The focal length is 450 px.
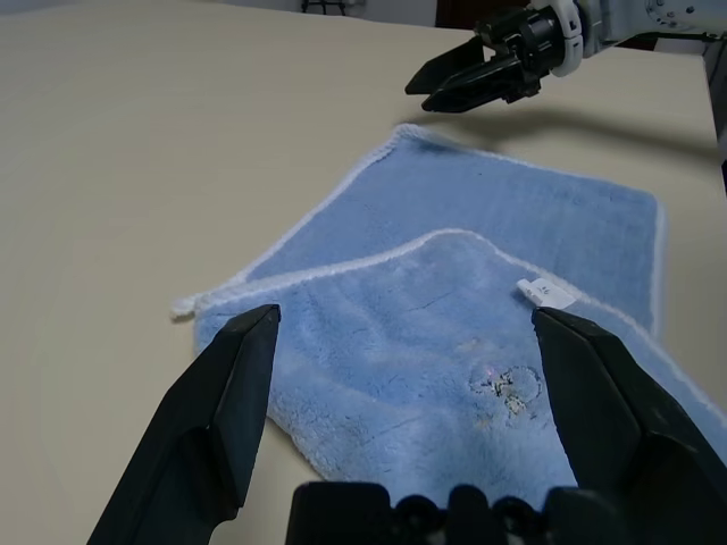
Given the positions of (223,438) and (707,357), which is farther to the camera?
(707,357)

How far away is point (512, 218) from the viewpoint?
0.31m

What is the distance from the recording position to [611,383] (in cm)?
8.3

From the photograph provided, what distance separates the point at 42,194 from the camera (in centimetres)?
34.9

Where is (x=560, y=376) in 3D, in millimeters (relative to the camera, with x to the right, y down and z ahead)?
(46, 23, 104)

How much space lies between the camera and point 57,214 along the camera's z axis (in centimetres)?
32.9

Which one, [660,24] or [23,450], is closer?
[23,450]

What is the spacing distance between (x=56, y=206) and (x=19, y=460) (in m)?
0.22

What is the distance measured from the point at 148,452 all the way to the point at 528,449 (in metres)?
0.15

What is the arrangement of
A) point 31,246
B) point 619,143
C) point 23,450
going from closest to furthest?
point 23,450 → point 31,246 → point 619,143

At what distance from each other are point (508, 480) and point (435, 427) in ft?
0.11

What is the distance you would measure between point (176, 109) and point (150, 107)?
32mm

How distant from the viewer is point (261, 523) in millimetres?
164

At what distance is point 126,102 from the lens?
0.49 m

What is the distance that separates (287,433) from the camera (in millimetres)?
185

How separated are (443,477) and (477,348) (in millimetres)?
69

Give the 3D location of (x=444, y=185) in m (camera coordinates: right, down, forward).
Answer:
(0.062, -0.070, 0.344)

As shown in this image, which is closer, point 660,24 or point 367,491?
point 367,491

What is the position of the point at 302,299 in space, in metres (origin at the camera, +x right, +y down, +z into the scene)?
(-0.032, 0.012, 0.234)

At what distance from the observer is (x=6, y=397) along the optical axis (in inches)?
8.28

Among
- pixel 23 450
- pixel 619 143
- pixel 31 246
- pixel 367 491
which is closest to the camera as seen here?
pixel 367 491

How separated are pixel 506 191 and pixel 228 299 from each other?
22.7cm

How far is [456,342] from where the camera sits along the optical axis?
0.22 m
